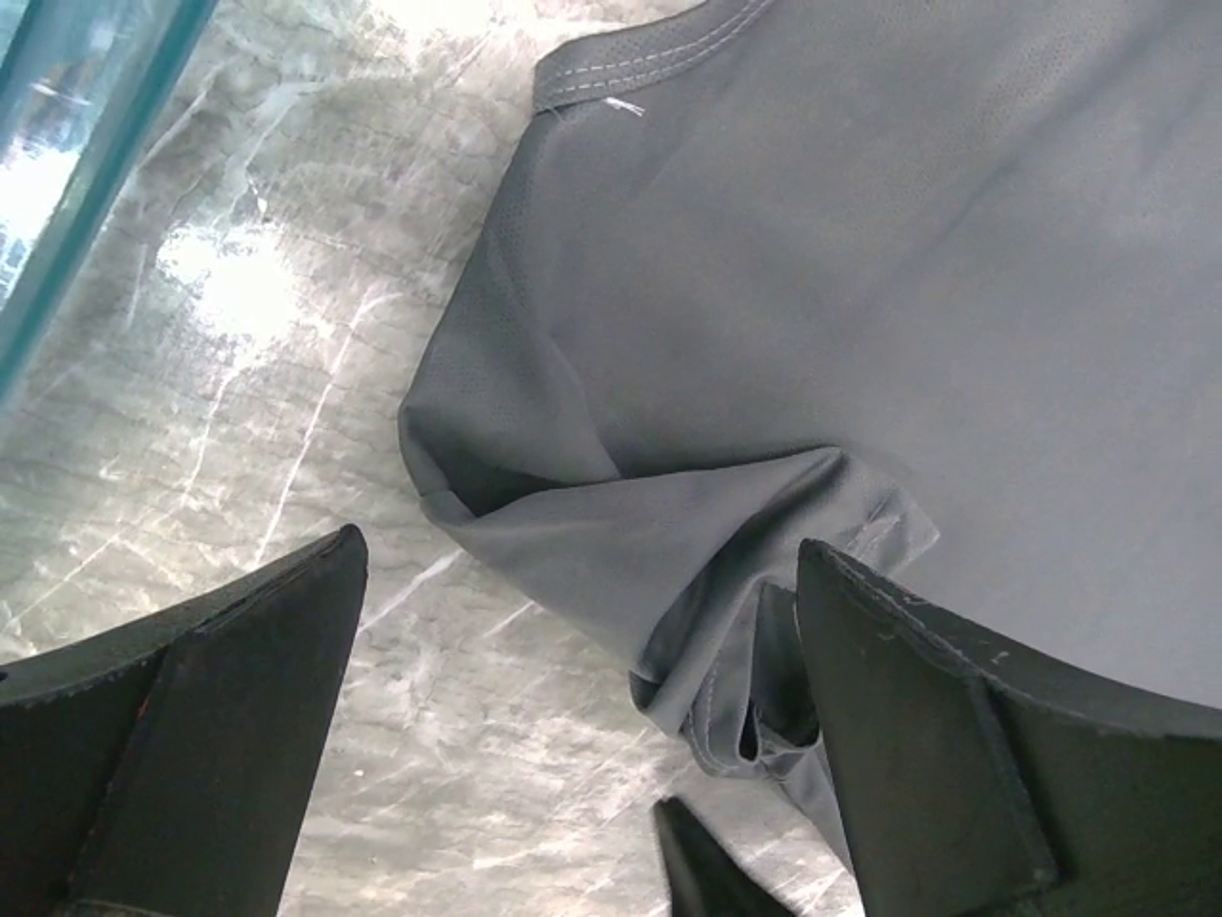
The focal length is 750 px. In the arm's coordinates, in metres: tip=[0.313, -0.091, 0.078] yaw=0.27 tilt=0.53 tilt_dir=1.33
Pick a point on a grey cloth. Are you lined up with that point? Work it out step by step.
Grey cloth: at (867, 262)
Spot straight below the gripper: (530, 446)
Offset right in the picture ~ 0.099 m
Offset up in the picture ~ 0.043 m
Picture right, in the arm's axes = (cos(yaw), sin(yaw)) = (cos(0.27), sin(0.27)) = (0.964, 0.267)
Picture up, in the arm's axes = (-sin(yaw), cos(yaw)) = (-0.267, 0.964)
Move = offset right * picture right + offset up * picture up = 0.099 * (0.964, 0.267) + 0.043 * (-0.267, 0.964) = (0.084, 0.068) m
New position = tip + move = (0.313, -0.091) + (0.084, 0.068) = (0.397, -0.023) m
Length of the move = sqrt(0.084**2 + 0.068**2) = 0.108 m
Lined up (within 0.02 m)? 0.108 >= 0.02, so no
